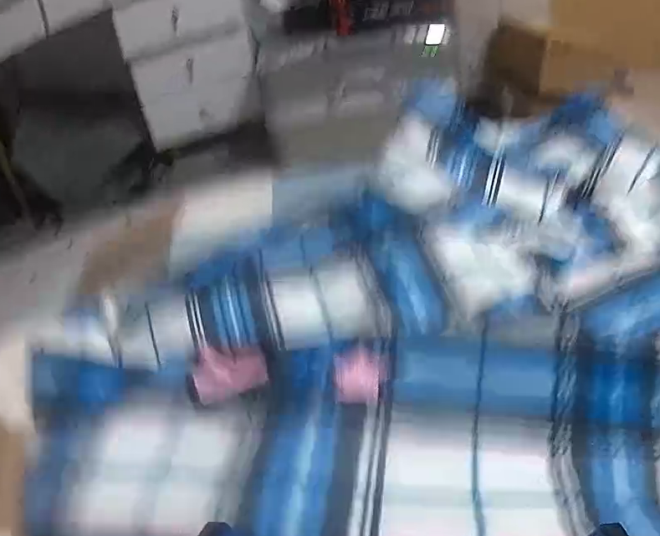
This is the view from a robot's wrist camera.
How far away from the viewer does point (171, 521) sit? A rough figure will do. 5 in
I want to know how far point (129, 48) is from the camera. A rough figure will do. 51 in
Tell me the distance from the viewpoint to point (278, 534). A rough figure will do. 5 in
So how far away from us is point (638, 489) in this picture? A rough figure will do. 5 in
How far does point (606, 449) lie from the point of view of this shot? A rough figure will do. 5 in
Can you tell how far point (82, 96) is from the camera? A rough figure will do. 57 in
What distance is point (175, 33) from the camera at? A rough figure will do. 51 in
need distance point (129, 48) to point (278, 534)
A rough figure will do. 59 in
